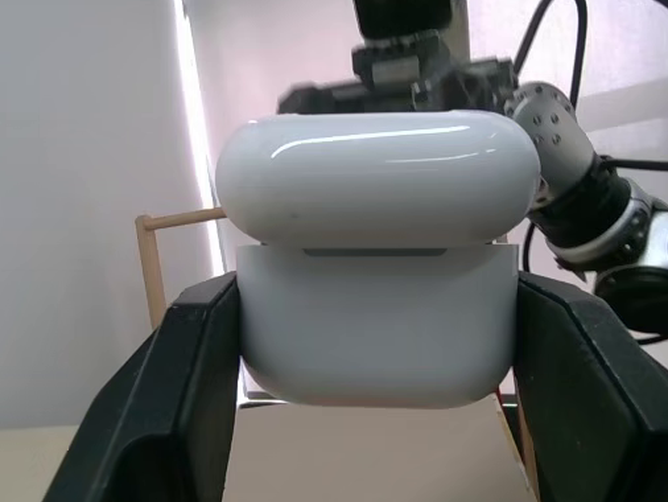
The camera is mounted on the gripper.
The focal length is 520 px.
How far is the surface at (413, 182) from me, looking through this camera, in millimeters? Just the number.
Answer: 78
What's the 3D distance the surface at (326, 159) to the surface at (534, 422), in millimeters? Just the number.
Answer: 54
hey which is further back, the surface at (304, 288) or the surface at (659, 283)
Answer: surface at (659, 283)
